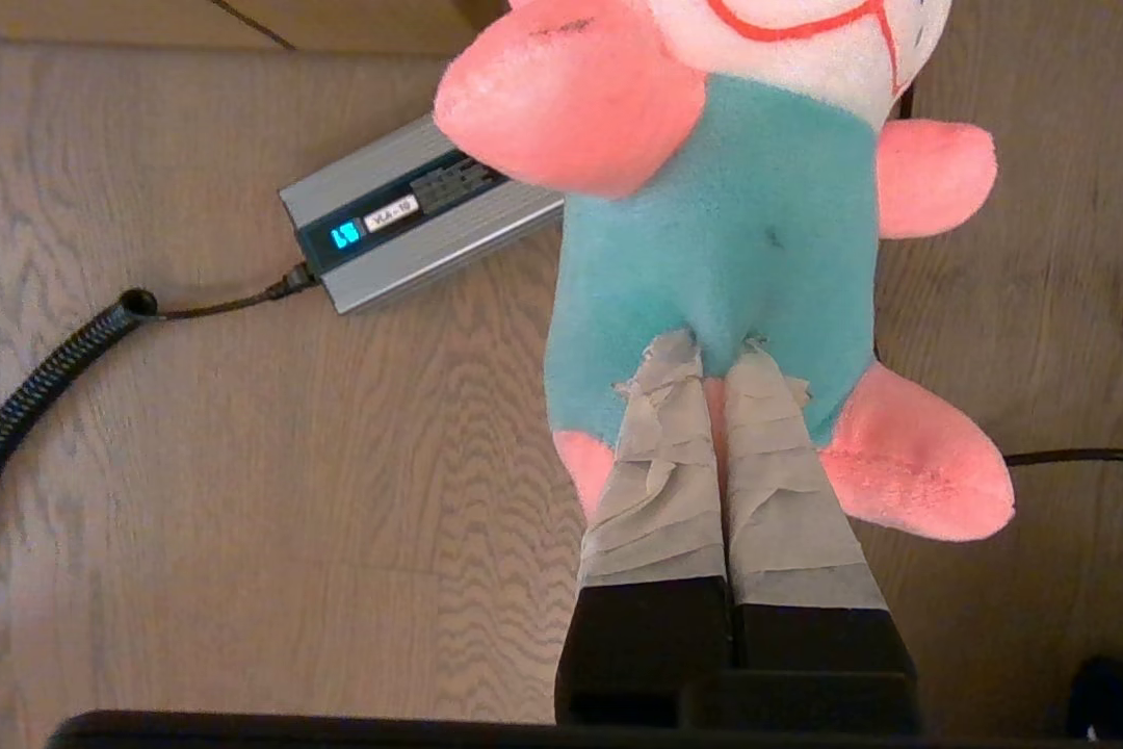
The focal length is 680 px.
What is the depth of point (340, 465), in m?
0.592
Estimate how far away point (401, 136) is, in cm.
50.0
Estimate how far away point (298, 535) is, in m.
0.605
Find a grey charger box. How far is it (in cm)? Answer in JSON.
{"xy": [403, 211], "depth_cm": 50.5}
